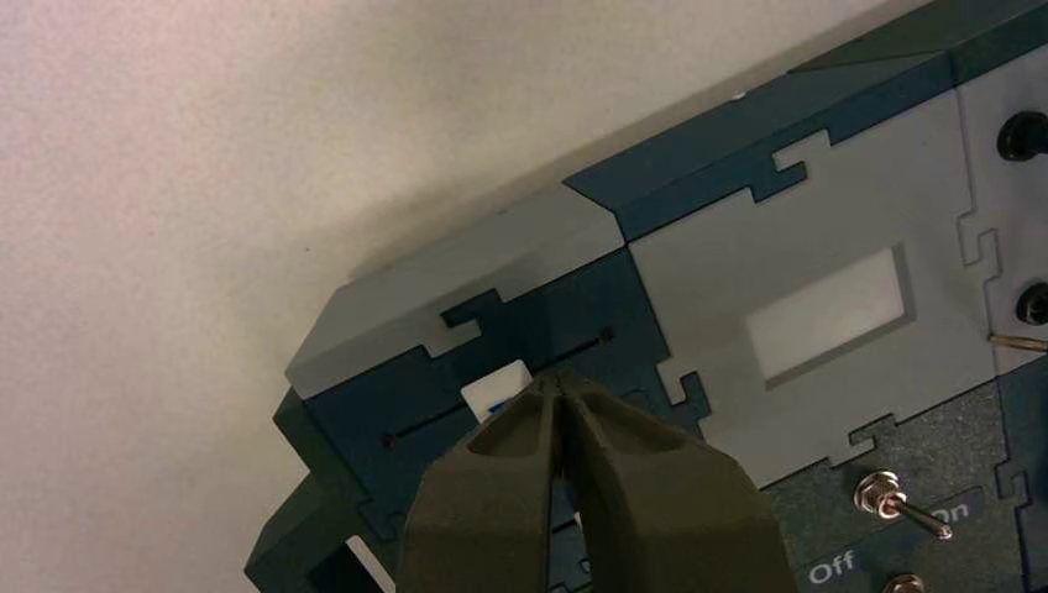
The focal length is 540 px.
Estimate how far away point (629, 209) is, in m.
0.14
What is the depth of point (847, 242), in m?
0.15
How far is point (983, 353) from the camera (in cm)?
17.2
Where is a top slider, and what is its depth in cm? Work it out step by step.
Position in the image: (497, 388)
Opposite edges: (468, 407), (528, 368)
Apparent size = √((528 - 468)² + (407 - 368)²) = 72 px
Physical size ≈ 2.0 cm
Distance = focal length × physical size / apparent size = 540 × 2.0 / 72 = 15.0 cm
